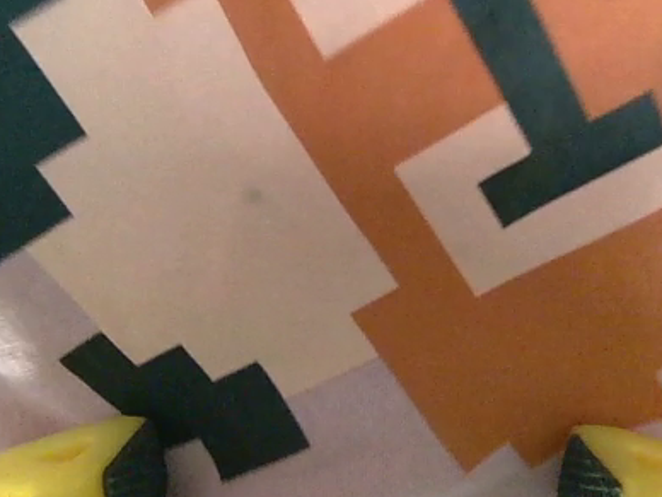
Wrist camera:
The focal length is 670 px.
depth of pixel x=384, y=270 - 93 millimeters.
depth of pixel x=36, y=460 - 80 millimeters.
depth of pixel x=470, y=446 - 102 millimeters.
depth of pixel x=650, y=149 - 85 millimeters.
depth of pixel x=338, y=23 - 81 millimeters.
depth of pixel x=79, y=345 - 98 millimeters.
